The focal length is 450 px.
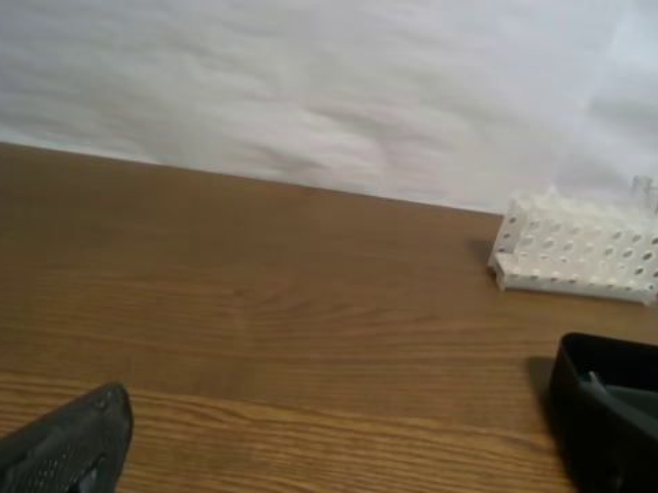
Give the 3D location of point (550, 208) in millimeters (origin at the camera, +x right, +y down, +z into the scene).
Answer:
(227, -39, 446)

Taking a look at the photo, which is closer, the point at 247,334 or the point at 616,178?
the point at 247,334

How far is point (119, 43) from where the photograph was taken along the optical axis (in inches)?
22.16

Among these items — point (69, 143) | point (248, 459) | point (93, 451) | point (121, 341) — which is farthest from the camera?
point (69, 143)

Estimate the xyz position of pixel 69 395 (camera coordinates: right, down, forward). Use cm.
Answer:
(-17.1, 9.8, 29.6)

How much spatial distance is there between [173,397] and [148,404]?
0.62 inches

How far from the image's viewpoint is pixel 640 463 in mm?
68

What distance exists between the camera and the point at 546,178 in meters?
0.611

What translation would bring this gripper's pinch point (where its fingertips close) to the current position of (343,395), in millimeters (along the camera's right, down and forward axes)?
(7, 72, 227)

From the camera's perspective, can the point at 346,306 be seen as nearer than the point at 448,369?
No

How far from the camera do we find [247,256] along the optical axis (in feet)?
1.527

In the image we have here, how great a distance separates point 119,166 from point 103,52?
0.144 metres

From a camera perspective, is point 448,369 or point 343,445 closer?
point 343,445

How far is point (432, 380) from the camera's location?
34.6 cm

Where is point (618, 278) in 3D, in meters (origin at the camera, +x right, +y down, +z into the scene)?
(0.314, 0.035, 0.467)

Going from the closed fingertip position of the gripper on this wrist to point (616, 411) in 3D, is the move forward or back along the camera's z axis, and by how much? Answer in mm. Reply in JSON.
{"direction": "back", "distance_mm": 18}

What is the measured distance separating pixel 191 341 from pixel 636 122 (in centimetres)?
60.3

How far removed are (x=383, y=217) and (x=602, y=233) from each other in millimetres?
256

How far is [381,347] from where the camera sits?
1.222ft

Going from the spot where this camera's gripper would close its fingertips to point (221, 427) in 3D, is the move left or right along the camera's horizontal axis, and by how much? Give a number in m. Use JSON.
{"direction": "left", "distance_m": 0.073}

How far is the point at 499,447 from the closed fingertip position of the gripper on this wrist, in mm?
254

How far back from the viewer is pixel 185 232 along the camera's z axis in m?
0.491

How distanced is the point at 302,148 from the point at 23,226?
336 mm

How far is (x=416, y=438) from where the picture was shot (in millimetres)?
297

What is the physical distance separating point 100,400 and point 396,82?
54.9cm

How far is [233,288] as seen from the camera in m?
0.416

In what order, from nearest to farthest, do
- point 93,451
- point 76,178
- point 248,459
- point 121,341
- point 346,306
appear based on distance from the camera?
1. point 93,451
2. point 248,459
3. point 121,341
4. point 346,306
5. point 76,178
